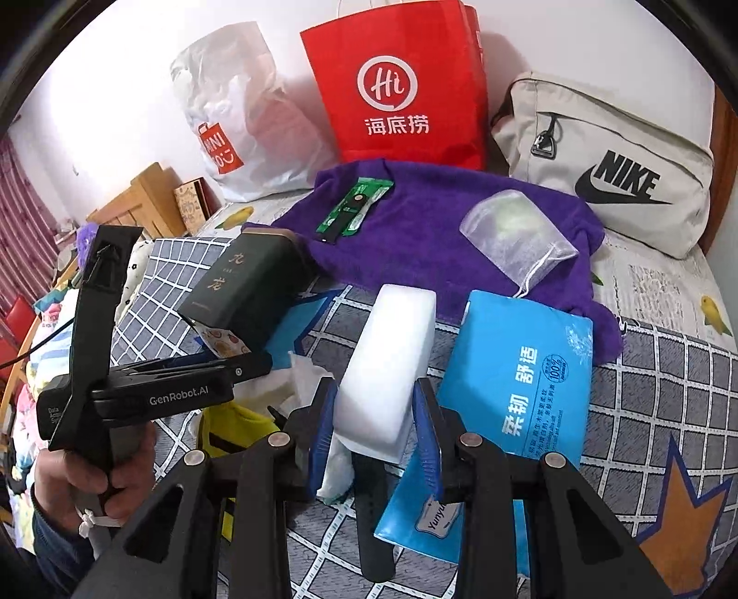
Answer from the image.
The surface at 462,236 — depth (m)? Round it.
0.29

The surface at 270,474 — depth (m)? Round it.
0.06

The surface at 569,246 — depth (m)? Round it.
0.21

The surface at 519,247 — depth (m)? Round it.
0.23

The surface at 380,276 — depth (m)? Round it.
0.24

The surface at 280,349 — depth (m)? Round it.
0.25

